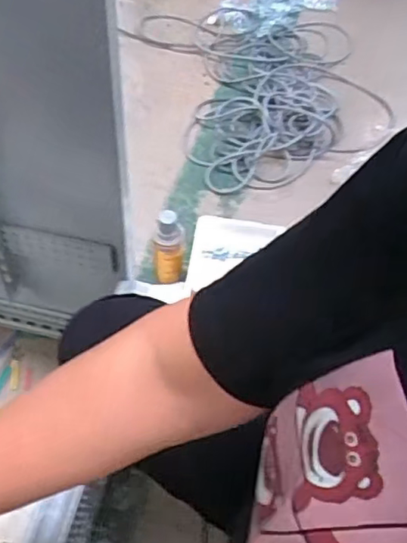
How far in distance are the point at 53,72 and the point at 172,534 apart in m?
0.65

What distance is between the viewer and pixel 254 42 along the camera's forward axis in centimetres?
156.5

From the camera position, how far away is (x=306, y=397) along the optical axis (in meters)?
0.28

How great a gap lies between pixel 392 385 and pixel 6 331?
0.88m

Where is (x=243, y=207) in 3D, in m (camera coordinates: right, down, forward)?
(0.086, -0.136, 1.217)

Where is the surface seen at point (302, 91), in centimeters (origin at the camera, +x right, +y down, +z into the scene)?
(25.1, -45.9, 144.3)

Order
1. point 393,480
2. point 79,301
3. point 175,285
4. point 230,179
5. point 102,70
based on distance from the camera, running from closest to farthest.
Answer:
point 393,480, point 102,70, point 79,301, point 175,285, point 230,179

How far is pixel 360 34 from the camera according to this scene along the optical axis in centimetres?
161.0

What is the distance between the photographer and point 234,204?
4.025ft

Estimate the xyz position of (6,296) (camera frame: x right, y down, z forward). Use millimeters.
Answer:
(-352, 44, 1006)

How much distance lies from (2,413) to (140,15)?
5.035 ft

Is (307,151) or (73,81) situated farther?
(307,151)

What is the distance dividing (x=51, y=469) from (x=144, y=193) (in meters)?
0.90

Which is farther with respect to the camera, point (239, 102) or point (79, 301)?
point (239, 102)

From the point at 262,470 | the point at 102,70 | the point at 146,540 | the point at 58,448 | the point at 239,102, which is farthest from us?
the point at 239,102

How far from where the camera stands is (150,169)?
128.7 centimetres

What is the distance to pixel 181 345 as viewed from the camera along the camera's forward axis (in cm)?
35.2

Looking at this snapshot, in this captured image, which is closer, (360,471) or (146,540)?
(360,471)

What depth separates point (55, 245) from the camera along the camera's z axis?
2.792 feet

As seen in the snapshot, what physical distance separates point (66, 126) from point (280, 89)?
84.3 centimetres

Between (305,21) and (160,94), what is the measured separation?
1.872ft

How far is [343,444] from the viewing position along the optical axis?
250 millimetres

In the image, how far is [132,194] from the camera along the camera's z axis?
1.19 m
